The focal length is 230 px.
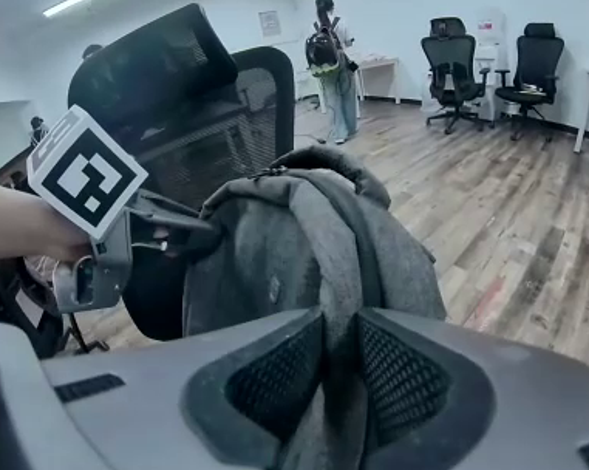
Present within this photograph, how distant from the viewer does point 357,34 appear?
3172 mm

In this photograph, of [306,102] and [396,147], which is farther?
[306,102]

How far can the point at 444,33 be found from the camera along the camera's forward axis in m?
1.31

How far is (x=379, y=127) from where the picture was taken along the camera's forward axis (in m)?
2.62

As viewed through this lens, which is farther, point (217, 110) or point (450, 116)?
point (450, 116)

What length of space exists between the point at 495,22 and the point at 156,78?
320.6 centimetres

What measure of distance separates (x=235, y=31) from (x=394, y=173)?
4955mm

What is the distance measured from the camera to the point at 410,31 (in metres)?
2.34

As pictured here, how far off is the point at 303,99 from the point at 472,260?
490.6cm

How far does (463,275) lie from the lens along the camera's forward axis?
0.91m

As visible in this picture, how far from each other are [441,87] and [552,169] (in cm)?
133.6

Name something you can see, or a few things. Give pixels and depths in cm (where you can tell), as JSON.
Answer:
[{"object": "strap", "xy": [336, 374]}, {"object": "chair", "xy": [177, 65], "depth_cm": 33.9}]

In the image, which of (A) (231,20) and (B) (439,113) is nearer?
(B) (439,113)

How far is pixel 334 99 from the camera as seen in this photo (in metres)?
2.30

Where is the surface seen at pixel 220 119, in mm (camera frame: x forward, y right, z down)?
(409, -147, -211)

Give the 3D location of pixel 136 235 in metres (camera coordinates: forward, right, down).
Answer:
(0.205, -0.146, 0.004)

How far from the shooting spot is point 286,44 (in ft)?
14.77

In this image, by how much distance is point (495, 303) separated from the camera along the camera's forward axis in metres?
0.76
